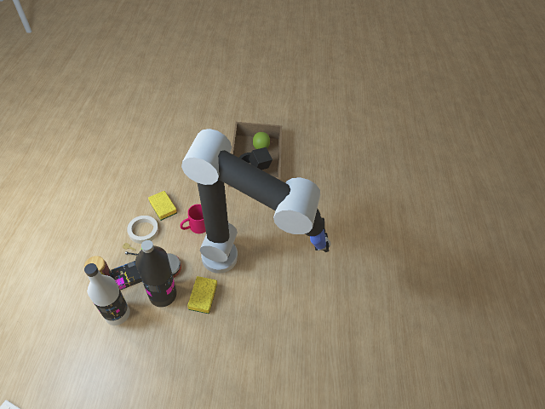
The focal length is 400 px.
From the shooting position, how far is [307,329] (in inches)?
50.06

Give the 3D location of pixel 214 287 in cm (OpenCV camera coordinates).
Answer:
(-18.9, 26.9, 129.4)

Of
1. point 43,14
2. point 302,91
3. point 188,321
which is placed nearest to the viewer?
point 188,321

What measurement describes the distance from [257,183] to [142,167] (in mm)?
829

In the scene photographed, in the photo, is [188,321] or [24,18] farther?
[24,18]

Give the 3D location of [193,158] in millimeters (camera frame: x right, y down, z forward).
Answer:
(-184, -108, 934)

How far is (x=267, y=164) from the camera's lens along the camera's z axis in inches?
61.71

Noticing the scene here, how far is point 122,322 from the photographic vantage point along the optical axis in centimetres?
122.8

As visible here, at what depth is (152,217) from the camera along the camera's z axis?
144.3 centimetres

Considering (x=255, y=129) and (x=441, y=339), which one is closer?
(x=441, y=339)

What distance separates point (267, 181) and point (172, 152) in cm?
84.8

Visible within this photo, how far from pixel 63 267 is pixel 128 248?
210 mm

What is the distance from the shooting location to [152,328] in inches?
48.47

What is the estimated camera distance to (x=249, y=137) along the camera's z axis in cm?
175.9

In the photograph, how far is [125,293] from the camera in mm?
1290

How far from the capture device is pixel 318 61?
215.3 centimetres

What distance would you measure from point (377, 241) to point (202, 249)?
65.5 cm

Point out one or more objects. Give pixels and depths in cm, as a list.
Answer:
- bottle [106, 296]: 108.0 cm
- sponge [202, 295]: 127.5 cm
- mug [194, 224]: 140.2 cm
